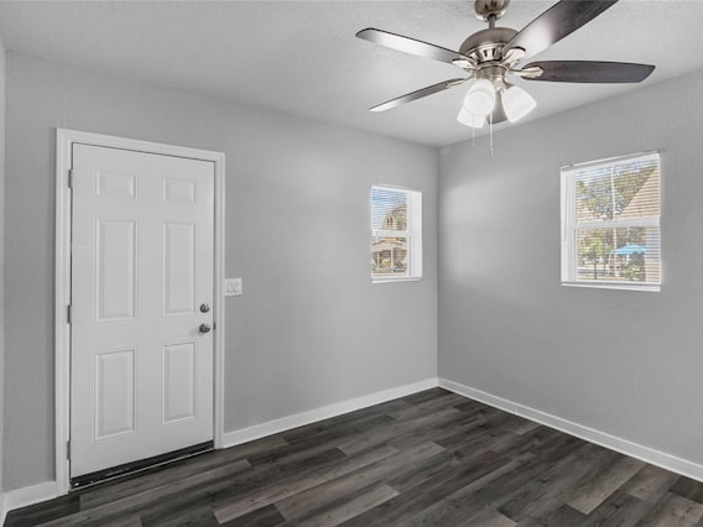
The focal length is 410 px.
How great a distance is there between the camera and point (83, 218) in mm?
2554

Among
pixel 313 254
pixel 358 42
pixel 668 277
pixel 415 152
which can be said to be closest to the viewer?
pixel 358 42

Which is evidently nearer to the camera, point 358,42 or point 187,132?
point 358,42

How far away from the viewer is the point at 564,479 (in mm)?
2564

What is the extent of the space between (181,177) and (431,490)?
2.64m

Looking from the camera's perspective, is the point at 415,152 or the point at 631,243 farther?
the point at 415,152

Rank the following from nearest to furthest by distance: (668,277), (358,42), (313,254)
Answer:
(358,42) → (668,277) → (313,254)

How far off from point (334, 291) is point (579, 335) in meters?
2.05

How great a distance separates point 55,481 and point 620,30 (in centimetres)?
402

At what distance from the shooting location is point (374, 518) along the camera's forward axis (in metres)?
2.23

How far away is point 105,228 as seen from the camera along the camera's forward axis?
8.60 ft

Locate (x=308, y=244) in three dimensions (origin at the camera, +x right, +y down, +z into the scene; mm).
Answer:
(-362, -165, 3489)

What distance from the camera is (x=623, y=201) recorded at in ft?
9.62

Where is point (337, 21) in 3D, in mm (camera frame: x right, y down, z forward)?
(-69, -1211, 2035)

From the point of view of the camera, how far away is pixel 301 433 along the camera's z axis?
3.28 meters

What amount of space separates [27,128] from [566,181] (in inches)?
147

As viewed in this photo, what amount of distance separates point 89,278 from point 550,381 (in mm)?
3500

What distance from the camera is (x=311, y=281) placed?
3.51 metres

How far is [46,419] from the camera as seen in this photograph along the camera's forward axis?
8.07 ft

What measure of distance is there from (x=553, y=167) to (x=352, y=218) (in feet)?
5.80

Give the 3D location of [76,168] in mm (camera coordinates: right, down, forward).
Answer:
(-1674, -577, 2532)

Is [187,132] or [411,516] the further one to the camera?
[187,132]

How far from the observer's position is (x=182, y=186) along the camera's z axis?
114 inches
